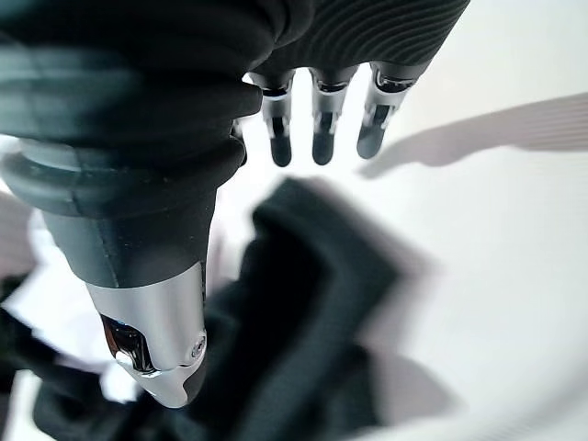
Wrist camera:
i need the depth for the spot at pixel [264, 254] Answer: 22.8 cm.
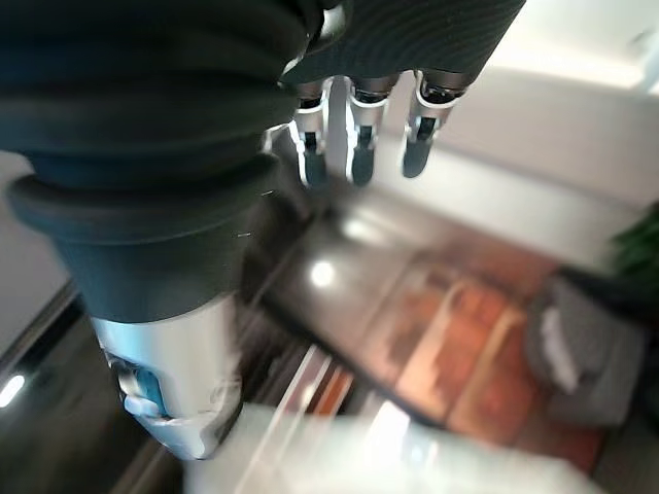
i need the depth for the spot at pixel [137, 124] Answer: 4.6 cm.
